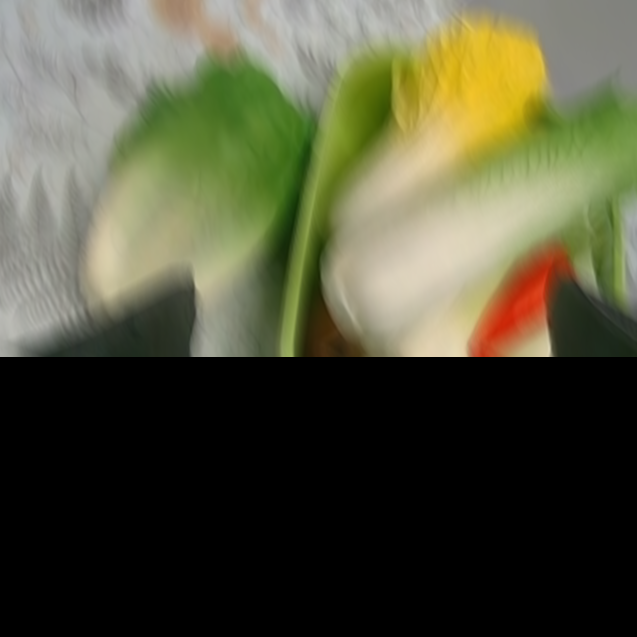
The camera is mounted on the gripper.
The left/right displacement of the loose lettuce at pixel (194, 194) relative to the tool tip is 4.1 in left.
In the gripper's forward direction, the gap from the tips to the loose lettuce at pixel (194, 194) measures 6.0 in.
